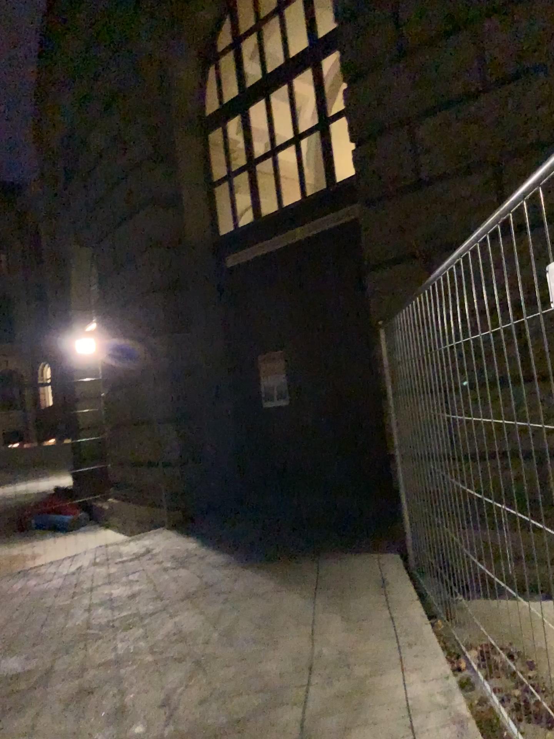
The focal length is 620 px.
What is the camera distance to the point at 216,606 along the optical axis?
12.9ft

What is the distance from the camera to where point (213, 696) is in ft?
9.16

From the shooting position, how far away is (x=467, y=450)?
7.64 feet

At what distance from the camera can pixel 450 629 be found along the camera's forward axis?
2.90 meters

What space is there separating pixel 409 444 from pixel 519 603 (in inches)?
73.5

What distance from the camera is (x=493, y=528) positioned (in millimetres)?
2113

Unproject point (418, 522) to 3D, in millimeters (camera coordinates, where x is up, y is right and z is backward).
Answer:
(-972, 862, -3721)

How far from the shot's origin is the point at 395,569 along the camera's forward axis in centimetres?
421

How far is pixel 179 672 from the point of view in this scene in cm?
307

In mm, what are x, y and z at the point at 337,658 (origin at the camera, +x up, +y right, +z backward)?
(-1455, 304, -3023)

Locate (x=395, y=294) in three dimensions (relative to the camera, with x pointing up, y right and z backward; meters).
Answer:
(0.51, 0.91, -4.71)

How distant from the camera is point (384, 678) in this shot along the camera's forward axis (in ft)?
9.09

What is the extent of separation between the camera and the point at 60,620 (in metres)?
4.08

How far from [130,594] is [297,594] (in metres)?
1.28
